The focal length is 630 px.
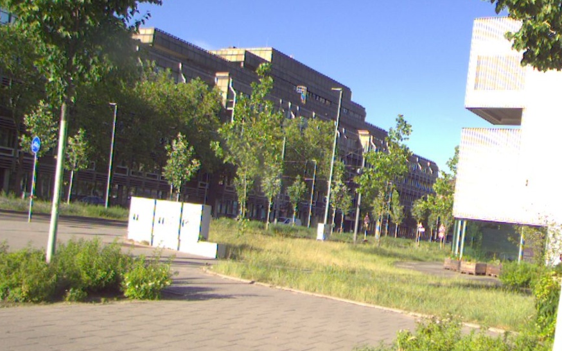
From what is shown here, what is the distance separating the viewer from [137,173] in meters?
74.6

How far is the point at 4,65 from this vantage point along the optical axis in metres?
65.1

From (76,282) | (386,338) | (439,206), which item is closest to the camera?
(386,338)

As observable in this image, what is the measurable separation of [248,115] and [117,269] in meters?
18.5

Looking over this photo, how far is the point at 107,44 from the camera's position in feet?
31.7

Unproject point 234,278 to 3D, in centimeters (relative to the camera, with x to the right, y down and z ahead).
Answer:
(-86, 191, 1239)

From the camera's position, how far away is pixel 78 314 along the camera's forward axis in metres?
7.68

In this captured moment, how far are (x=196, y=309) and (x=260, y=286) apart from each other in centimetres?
330

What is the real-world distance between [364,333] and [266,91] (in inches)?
792

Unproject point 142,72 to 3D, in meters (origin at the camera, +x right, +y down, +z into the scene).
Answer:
(-1.97, -1.42, 10.05)

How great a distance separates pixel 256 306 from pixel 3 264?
3.19 m

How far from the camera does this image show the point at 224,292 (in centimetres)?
1036

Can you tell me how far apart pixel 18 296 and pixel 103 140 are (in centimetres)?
6178

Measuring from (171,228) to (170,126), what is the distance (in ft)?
215

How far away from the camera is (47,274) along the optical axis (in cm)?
829

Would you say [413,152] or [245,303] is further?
[413,152]

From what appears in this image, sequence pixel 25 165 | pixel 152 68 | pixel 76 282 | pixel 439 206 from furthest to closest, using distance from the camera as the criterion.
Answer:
1. pixel 25 165
2. pixel 439 206
3. pixel 152 68
4. pixel 76 282

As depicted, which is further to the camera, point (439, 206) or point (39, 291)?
point (439, 206)

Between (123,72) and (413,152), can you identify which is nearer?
(123,72)

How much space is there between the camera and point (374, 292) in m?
11.2

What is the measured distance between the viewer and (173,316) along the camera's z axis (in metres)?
8.01

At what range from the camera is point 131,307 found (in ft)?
27.8

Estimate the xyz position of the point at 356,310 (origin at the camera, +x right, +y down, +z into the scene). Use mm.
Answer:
(1198, 2045, 9817)
